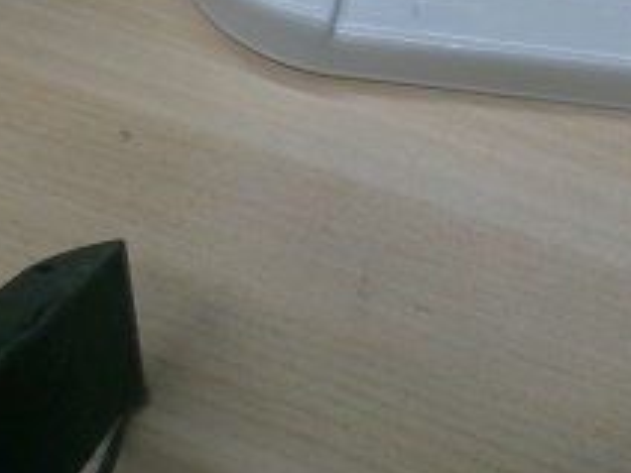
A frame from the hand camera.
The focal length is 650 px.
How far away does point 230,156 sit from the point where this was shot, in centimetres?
11.7 cm

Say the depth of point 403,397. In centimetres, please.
9.5 cm

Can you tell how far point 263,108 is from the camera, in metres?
0.121 m

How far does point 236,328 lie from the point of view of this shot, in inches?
4.0 in

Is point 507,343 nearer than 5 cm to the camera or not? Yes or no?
no

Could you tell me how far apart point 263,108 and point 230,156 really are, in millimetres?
11 mm

